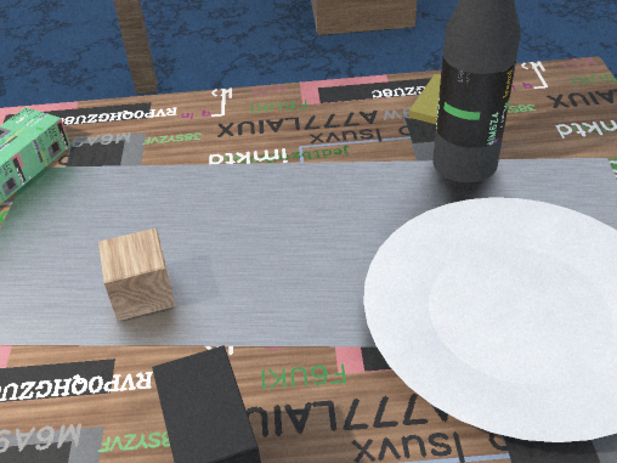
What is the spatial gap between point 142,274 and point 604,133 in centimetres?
46.6

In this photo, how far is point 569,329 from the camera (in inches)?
21.19

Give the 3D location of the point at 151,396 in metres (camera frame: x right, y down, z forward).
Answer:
(-0.113, 0.118, 0.515)

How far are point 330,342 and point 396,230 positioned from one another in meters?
0.12

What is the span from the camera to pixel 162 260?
546 mm

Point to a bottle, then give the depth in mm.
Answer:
(479, 63), 582 mm

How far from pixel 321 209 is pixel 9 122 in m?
0.33

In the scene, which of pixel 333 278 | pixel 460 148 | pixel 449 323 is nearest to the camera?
pixel 449 323

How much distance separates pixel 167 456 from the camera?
48.1cm

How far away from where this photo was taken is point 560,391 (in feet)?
1.63

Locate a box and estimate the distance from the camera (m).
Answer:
(210, 434), 0.404 m

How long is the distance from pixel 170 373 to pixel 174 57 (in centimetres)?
189.1

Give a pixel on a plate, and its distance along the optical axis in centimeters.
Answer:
(524, 318), 54.7 centimeters

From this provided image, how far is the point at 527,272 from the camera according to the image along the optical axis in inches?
22.84

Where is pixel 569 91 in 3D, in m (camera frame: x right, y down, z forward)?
(0.274, -0.147, 0.767)

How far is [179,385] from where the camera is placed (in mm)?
428

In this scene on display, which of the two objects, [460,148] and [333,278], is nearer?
[333,278]

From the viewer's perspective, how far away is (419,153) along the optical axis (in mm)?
702

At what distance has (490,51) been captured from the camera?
1.883 feet

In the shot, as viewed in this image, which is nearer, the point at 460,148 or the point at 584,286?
the point at 584,286
